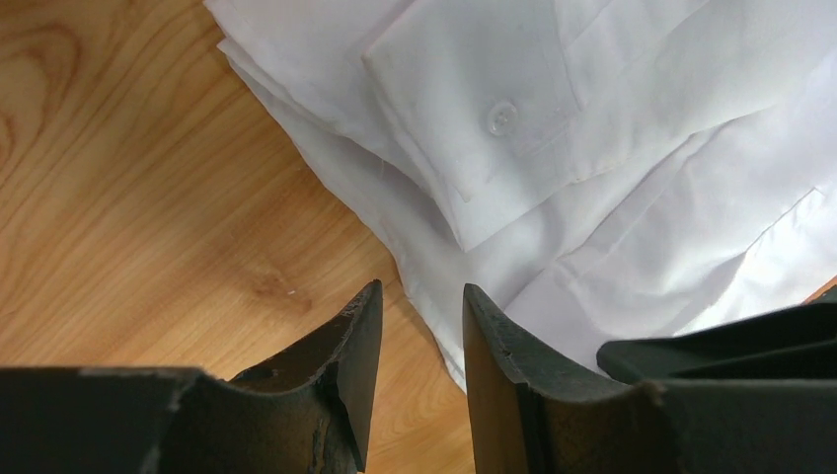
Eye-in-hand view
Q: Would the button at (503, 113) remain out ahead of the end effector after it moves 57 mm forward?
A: no
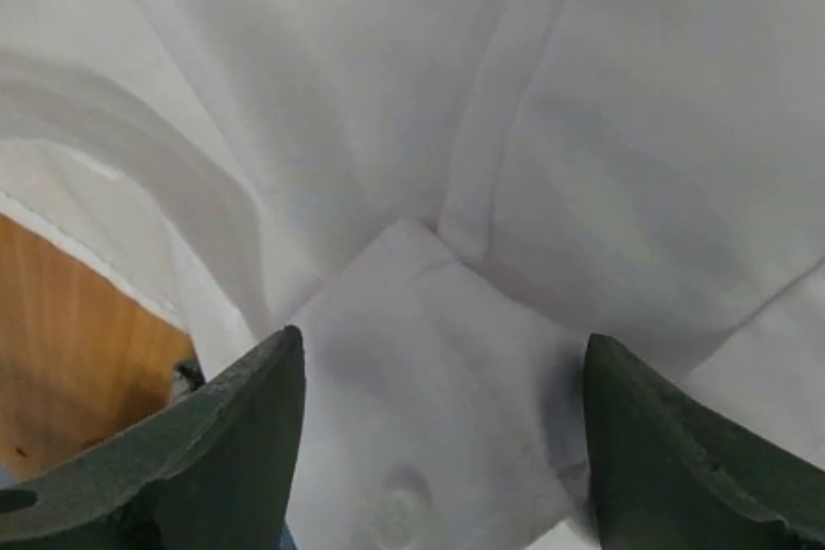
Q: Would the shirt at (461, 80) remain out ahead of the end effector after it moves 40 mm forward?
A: no
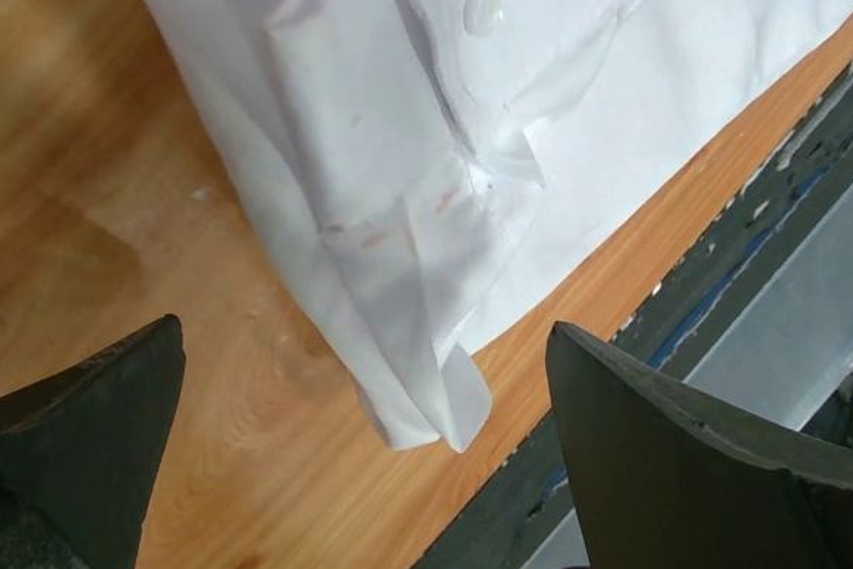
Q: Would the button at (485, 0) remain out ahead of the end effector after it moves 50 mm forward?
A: no
